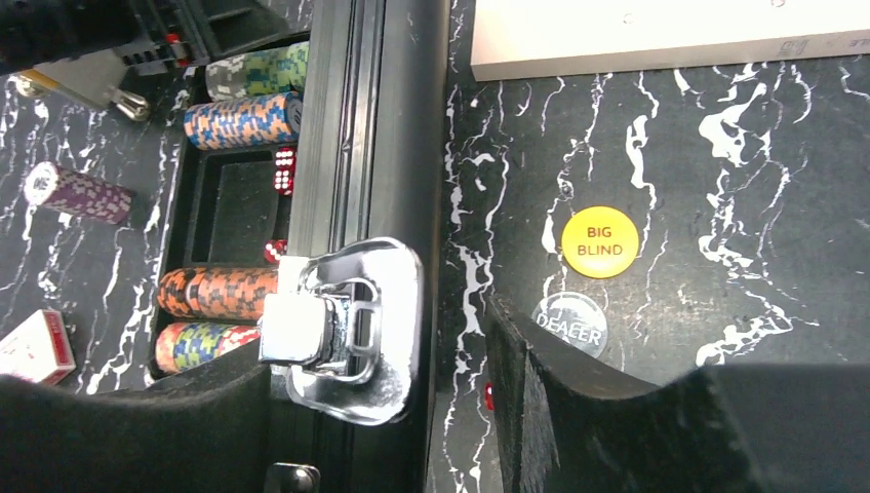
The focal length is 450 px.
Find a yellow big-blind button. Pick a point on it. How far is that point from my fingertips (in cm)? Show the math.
Where the fingertips would meet: at (412, 304), depth ≈ 14.9 cm
Yellow big-blind button: at (599, 243), depth ≈ 29.6 cm
Forward = object depth − fingertip depth = 29.6 − 14.9 = 14.7 cm
Right of the fingertips ≈ 11.7 cm
Down from the fingertips ≈ -2.2 cm
Distance = √(forward² + right² + down²) = √(14.7² + 11.7² + (-2.2)²) = 18.9 cm
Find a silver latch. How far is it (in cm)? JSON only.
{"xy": [349, 329], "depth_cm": 9.2}
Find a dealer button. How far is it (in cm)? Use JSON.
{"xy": [571, 323], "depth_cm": 29.2}
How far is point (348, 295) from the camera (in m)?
0.097
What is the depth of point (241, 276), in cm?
32.7
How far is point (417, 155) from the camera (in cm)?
12.1
